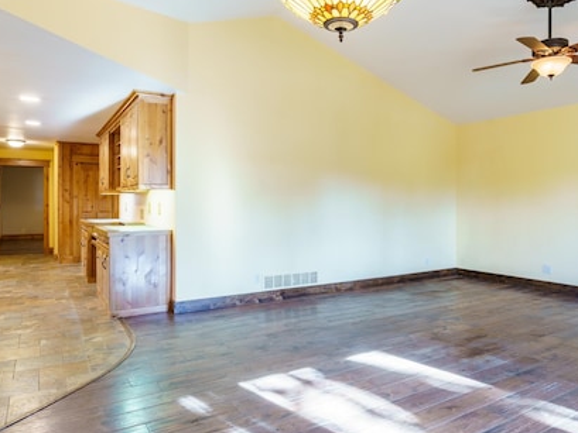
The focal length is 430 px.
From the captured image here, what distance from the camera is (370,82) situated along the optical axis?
6.12 m

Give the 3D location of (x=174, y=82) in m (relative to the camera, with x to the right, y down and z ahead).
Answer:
(-1.21, -1.45, 4.67)

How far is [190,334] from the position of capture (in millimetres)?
4204

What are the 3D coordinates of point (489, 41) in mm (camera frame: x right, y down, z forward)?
(2231, -1946, 4497)

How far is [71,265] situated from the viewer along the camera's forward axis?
28.4ft

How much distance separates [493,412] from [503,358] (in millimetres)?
972

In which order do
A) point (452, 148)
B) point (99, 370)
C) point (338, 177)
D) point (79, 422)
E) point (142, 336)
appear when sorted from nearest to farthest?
point (79, 422) → point (99, 370) → point (142, 336) → point (338, 177) → point (452, 148)

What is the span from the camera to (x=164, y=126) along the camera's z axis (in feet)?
16.3

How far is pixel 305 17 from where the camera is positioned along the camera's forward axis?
1.74 meters

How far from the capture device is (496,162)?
21.4 feet

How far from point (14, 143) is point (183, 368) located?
23.4 feet

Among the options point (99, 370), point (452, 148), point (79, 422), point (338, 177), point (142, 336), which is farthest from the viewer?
point (452, 148)

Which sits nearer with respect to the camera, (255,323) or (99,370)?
(99,370)

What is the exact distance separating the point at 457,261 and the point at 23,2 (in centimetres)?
665

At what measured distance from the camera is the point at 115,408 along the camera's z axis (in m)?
2.82

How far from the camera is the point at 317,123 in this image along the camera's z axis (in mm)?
5729

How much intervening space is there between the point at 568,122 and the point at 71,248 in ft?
29.5

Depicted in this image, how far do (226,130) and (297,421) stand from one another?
3.46 meters

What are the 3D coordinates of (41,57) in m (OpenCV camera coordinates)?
(-2.14, -1.40, 3.89)

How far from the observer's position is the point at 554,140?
576cm

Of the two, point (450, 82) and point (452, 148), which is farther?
point (452, 148)

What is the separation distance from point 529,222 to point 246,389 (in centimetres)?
507

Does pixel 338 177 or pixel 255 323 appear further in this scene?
pixel 338 177
